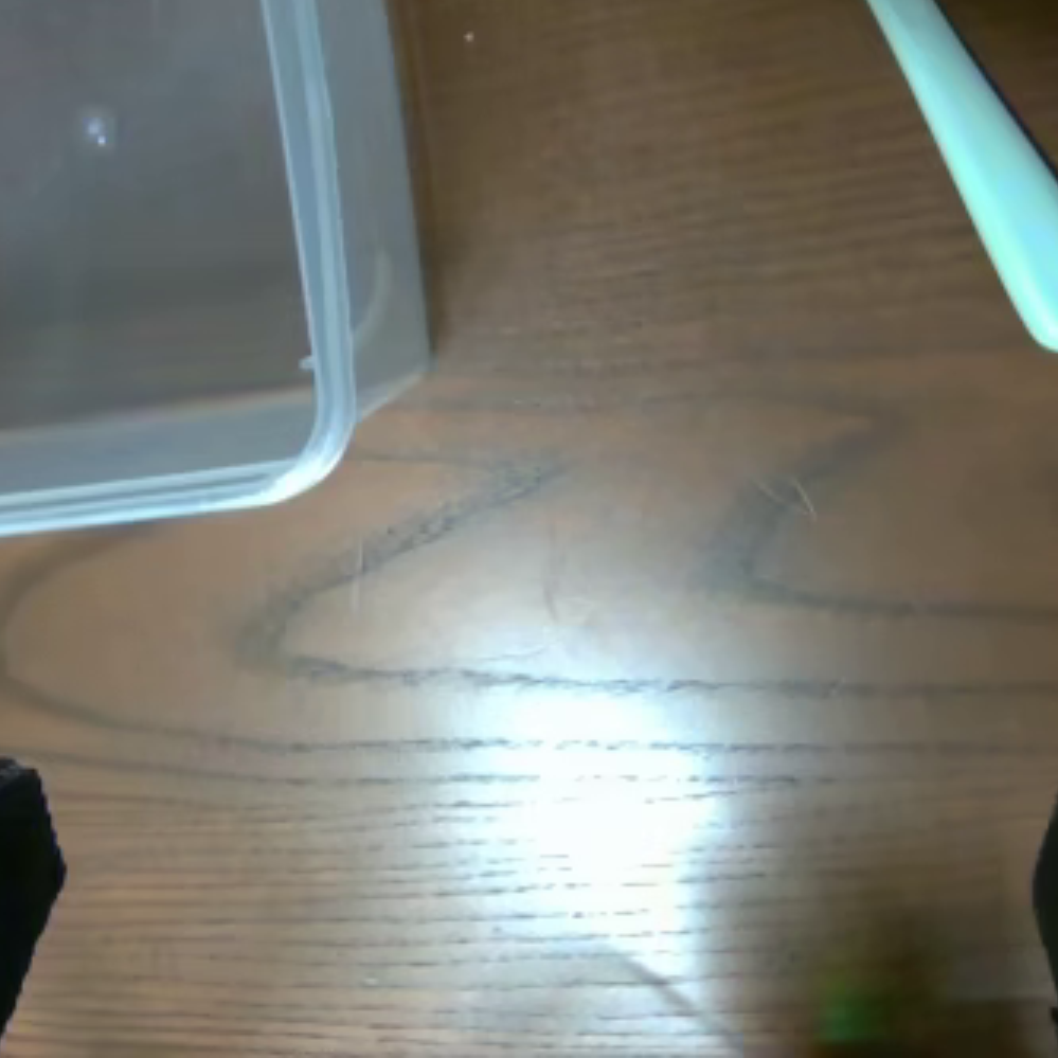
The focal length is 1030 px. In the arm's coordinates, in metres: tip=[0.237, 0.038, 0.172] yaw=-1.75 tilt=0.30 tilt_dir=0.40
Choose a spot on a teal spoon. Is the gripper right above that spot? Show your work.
Teal spoon: at (970, 122)
Going straight down, the gripper lands at: (649, 490)
Offset right in the picture ≈ 0.073 m
Offset up in the picture ≈ 0.090 m
Picture right, in the arm's axes = (cos(yaw), sin(yaw)) = (cos(-1.75), sin(-1.75)) = (-0.178, -0.984)
Picture up, in the arm's axes = (-sin(yaw), cos(yaw)) = (0.984, -0.178)
Move = offset right * picture right + offset up * picture up = 0.073 * (-0.178, -0.984) + 0.090 * (0.984, -0.178) = (0.076, -0.088) m
Goal = tip + move = (0.237, 0.038) + (0.076, -0.088) = (0.313, -0.050) m
Distance to move = sqrt(0.076^2 + (-0.088)^2) = 0.116 m
Lined up (within 0.02 m)? 0.116 >= 0.02, so no
